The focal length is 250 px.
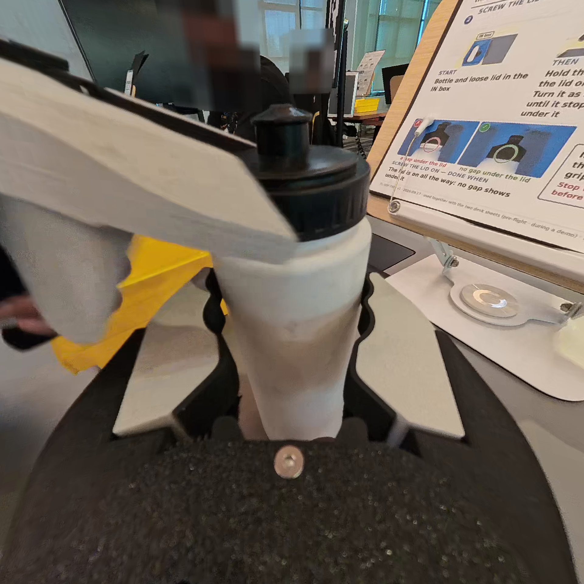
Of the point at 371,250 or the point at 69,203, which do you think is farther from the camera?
the point at 371,250

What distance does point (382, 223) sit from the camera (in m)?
0.54

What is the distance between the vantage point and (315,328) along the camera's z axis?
10.2 centimetres

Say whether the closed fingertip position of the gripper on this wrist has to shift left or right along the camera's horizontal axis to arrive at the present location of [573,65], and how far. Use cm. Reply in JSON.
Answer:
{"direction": "right", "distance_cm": 20.4}

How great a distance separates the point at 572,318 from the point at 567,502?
0.19 m

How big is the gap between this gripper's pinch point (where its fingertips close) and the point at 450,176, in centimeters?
19.7

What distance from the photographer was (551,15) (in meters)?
0.19

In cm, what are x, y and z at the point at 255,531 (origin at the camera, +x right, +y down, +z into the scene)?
(-0.6, 4.0, 4.1)

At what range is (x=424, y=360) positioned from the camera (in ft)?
0.25

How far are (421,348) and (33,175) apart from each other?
10.0 cm

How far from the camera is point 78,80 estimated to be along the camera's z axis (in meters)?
0.10

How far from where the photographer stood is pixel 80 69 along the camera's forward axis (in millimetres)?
3331

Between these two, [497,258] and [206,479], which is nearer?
[206,479]

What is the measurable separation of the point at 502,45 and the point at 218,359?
1.091 ft

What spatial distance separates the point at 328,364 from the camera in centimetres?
12.1

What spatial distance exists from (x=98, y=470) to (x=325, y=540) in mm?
47

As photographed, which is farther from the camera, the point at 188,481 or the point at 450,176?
the point at 450,176

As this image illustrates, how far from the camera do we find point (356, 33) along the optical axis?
478.8cm

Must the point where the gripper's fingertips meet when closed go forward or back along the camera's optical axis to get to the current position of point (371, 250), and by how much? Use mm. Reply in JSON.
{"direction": "forward", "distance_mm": 301}

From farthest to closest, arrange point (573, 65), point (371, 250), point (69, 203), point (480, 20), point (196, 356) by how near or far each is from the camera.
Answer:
point (371, 250) → point (480, 20) → point (573, 65) → point (196, 356) → point (69, 203)

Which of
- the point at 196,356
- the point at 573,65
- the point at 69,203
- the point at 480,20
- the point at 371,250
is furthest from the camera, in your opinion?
the point at 371,250

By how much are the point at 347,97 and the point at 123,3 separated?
2471 millimetres

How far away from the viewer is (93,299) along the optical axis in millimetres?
58

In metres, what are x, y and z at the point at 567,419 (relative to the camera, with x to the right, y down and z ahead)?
(0.235, 0.109, 0.209)

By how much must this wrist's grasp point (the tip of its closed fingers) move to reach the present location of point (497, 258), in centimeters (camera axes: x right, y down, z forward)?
(16.8, -1.7, 5.7)

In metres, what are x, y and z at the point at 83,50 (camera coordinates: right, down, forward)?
(-2.074, -2.397, 2.434)

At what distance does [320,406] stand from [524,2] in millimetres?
350
